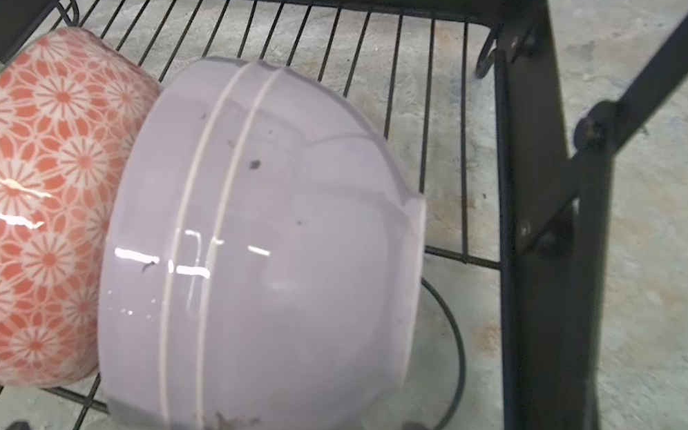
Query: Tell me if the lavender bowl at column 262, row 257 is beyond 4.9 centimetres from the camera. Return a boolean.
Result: true
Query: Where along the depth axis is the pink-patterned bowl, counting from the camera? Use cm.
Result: 9.6
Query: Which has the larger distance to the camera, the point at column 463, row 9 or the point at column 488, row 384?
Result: point at column 463, row 9
